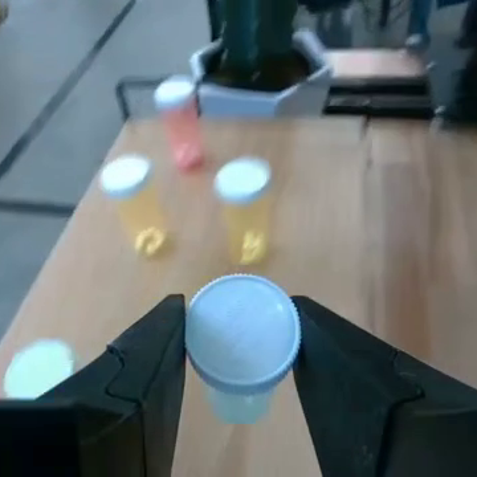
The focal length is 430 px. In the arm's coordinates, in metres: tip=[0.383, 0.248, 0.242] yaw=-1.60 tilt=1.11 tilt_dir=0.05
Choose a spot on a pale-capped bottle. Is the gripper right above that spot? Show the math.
Pale-capped bottle: at (240, 337)
Spot straight below the gripper: (245, 316)
Offset right in the picture ≈ -0.001 m
Offset up in the picture ≈ -0.012 m
Picture right, in the arm's axes = (cos(yaw), sin(yaw)) = (cos(-1.60), sin(-1.60)) = (-0.029, -1.000)
Picture up, in the arm's axes = (-sin(yaw), cos(yaw)) = (1.000, -0.029)
Move = offset right × picture right + offset up × picture up = -0.001 × (-0.029, -1.000) + (-0.012) × (1.000, -0.029) = (-0.012, 0.001) m
Target = tip + move = (0.383, 0.248) + (-0.012, 0.001) = (0.371, 0.249) m
Distance to move = √((-0.012)² + 0.001²) = 0.012 m
Lined up (within 0.02 m)? 0.012 < 0.02, so yes
